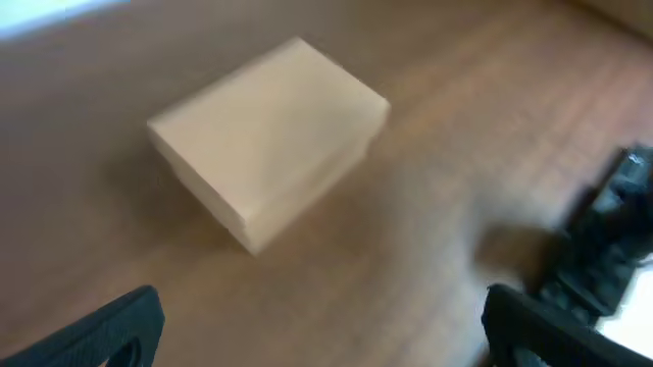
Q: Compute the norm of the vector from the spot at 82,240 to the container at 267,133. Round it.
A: The actual distance between the spot at 82,240 and the container at 267,133 is close to 23 centimeters.
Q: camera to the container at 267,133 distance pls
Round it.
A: Measured from the camera, the container at 267,133 is 31 centimeters away.
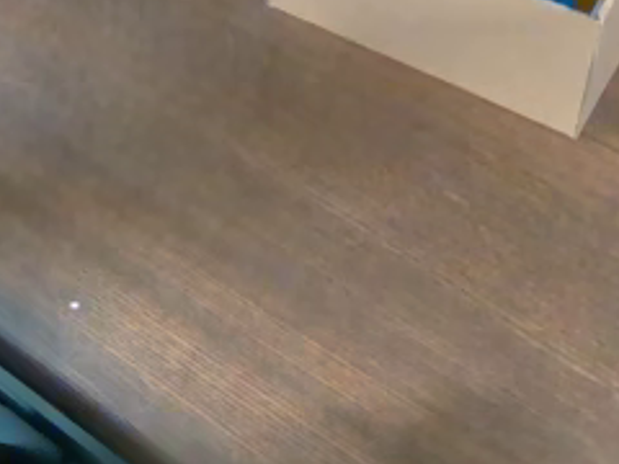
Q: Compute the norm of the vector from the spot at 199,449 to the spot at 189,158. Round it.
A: The actual distance between the spot at 199,449 and the spot at 189,158 is close to 15 centimeters.
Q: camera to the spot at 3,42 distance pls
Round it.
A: Measured from the camera, the spot at 3,42 is 51 centimeters away.
